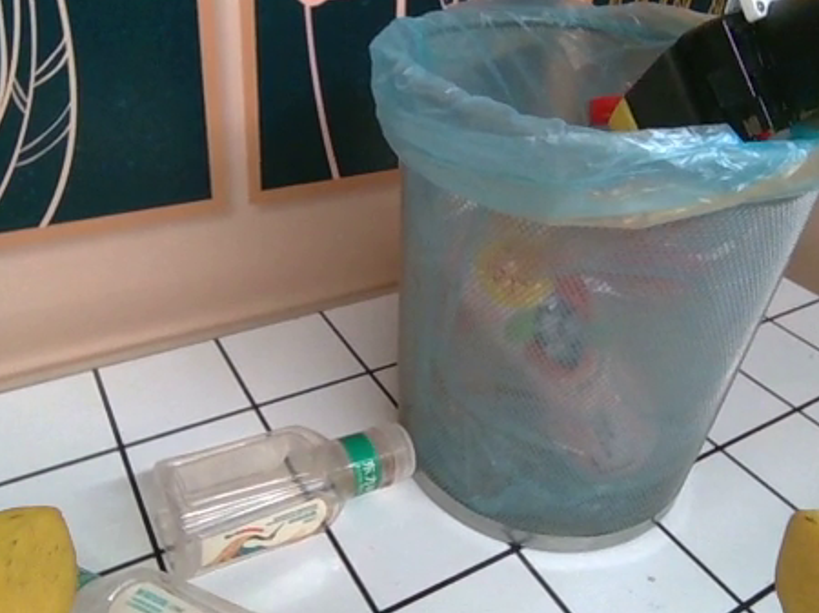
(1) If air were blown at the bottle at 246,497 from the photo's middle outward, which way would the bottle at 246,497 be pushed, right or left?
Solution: Left.
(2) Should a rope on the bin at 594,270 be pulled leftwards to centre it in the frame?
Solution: Yes.
